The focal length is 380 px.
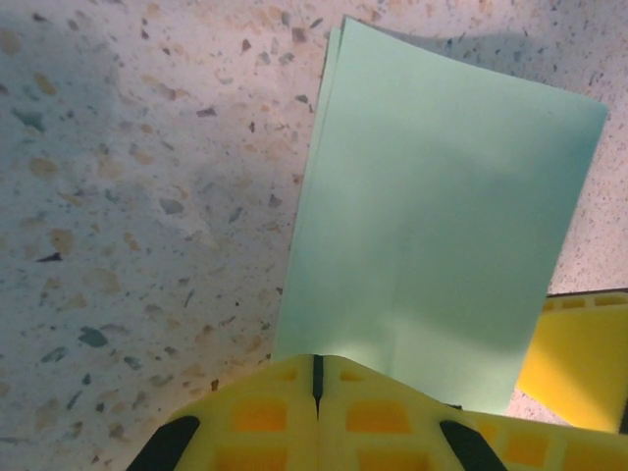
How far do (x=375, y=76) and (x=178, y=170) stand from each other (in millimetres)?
50

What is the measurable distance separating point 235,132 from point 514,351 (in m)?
0.141

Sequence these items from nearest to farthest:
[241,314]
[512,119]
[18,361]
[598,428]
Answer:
1. [18,361]
2. [241,314]
3. [512,119]
4. [598,428]

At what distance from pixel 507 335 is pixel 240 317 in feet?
0.392

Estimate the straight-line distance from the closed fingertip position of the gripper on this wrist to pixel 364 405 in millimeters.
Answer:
26

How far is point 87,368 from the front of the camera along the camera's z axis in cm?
6.7

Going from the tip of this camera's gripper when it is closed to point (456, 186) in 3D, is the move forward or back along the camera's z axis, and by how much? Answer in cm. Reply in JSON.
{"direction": "forward", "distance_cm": 1.8}

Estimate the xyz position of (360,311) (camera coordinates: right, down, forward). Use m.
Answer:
(0.013, 0.021, 0.104)

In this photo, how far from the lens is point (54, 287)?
0.060 meters

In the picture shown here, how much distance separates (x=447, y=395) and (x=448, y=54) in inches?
4.58

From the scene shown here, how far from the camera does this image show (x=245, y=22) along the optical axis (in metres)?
0.067

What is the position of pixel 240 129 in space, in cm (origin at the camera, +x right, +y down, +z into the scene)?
(-1.4, -2.0, 7.2)

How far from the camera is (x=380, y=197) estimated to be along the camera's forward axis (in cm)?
9.7

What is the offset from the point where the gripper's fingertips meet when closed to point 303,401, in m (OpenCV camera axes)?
(-0.003, -0.005, -0.026)

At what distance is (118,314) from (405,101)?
3.09 inches

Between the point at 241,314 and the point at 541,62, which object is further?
the point at 541,62

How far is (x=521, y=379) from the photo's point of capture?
0.154 metres

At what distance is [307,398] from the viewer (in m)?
0.068

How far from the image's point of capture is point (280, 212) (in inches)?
3.25

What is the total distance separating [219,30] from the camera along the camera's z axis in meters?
0.065

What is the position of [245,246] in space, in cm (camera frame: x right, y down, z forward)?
(-1.4, 0.2, 8.0)

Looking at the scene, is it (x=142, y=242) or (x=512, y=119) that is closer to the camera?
(x=142, y=242)

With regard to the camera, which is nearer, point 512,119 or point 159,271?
point 159,271

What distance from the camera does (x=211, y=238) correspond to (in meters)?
0.075

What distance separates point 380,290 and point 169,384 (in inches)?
2.28

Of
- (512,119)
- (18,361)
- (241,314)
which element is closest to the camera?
(18,361)

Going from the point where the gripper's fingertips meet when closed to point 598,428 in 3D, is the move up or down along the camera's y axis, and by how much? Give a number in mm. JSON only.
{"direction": "down", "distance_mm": 36}
